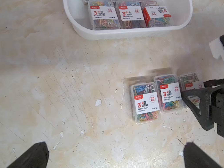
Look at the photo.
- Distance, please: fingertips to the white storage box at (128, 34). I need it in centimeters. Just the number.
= 19.9
